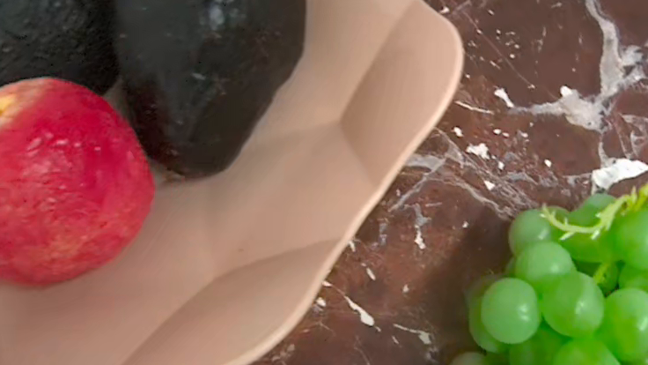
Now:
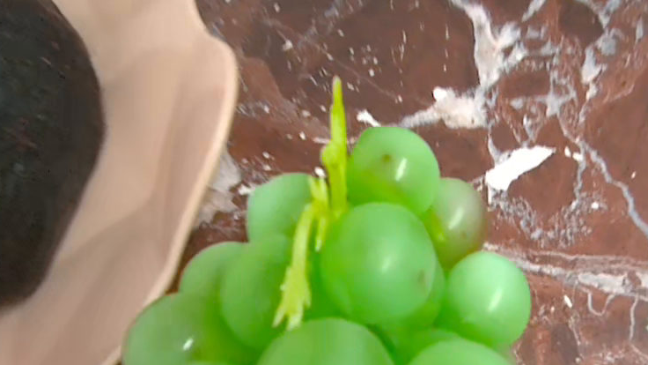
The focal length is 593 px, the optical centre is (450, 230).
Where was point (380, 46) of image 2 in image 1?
[523, 34]
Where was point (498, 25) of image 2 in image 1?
[624, 44]
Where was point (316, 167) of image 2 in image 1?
[455, 127]
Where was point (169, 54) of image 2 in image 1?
[381, 5]
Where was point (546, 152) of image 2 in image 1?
[644, 167]
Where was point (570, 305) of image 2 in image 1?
hidden
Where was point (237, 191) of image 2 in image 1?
hidden
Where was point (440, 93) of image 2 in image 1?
[566, 91]
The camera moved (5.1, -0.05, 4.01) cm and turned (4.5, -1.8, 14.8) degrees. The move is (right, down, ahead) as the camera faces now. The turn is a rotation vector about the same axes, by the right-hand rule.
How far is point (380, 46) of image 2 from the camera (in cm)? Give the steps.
Same point in image 1: (523, 34)
Lens distortion: small, but non-square pixels can throw off triangulation
Estimated depth ≈ 24.0 cm
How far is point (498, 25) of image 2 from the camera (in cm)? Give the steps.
Same point in image 1: (624, 44)
Lens distortion: small, but non-square pixels can throw off triangulation
Estimated depth ≈ 24.5 cm
